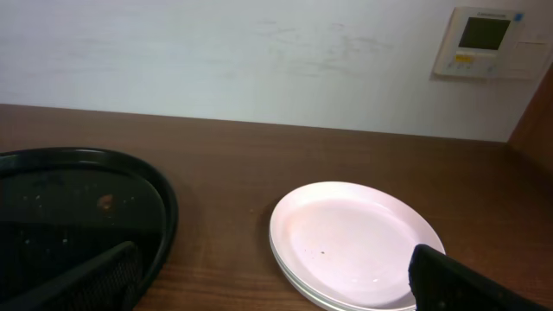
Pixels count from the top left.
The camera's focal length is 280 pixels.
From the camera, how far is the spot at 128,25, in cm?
Its depth is about 54.1 centimetres.
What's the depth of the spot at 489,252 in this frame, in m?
0.339 metres from the camera.
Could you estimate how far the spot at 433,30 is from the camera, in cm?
53.2 centimetres.
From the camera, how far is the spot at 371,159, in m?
Roughly 0.525 metres from the viewpoint.
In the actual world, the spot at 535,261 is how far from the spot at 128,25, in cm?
I'd say 73.7 centimetres.
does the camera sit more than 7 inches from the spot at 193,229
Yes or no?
Yes
